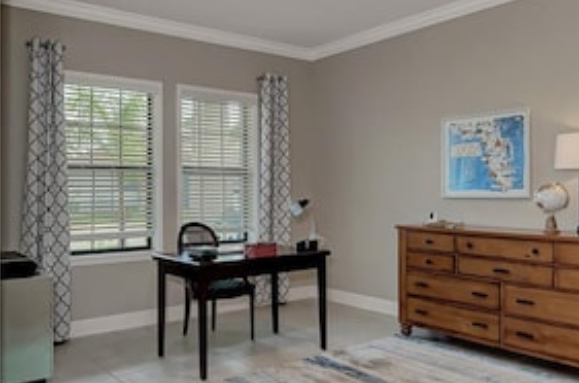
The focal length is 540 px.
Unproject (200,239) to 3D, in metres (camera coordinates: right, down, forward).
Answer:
(-0.76, 0.40, 4.35)

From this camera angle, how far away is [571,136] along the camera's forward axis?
12.3 feet

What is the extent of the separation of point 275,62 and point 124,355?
329 cm

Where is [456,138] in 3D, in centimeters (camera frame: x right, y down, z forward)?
(128, -42, 471)

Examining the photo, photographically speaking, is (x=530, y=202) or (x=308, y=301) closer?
(x=530, y=202)

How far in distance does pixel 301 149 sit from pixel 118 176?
2.12 metres

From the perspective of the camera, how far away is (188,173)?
4.89 meters

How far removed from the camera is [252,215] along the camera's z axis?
5.37 metres

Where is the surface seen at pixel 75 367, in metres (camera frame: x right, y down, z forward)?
(-1.42, 1.16, 3.32)

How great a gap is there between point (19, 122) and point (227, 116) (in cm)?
202

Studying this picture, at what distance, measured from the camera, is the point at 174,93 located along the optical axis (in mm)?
4691

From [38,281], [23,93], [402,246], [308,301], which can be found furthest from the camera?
[308,301]

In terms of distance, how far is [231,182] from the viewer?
524 cm

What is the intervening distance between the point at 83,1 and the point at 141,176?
1493 mm

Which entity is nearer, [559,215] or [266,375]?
[266,375]

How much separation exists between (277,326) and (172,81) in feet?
7.53

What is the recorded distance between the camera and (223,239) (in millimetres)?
5164

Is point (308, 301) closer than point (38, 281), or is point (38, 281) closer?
point (38, 281)

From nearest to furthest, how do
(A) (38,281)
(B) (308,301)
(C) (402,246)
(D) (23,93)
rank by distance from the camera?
1. (A) (38,281)
2. (D) (23,93)
3. (C) (402,246)
4. (B) (308,301)

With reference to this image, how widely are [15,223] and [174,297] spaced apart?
60.3 inches

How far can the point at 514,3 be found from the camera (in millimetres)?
4374

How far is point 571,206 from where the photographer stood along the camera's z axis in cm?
409

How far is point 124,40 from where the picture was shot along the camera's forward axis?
14.4 ft
